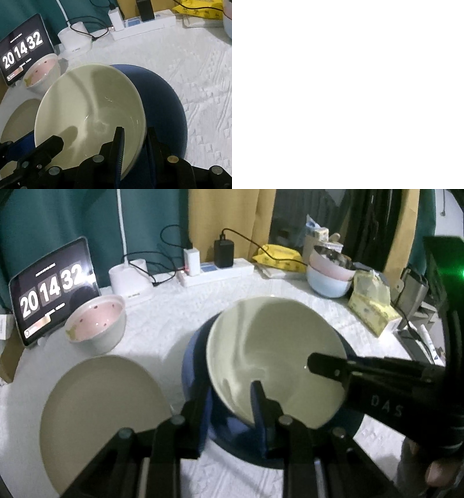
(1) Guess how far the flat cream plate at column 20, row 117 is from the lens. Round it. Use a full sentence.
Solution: In camera coordinates, the flat cream plate at column 20, row 117 has a depth of 28 cm.
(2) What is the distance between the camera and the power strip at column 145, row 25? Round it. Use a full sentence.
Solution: In this image, the depth of the power strip at column 145, row 25 is roughly 35 cm.
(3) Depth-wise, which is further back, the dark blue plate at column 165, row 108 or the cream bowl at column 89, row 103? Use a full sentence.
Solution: Between the dark blue plate at column 165, row 108 and the cream bowl at column 89, row 103, the object deeper in the scene is the cream bowl.
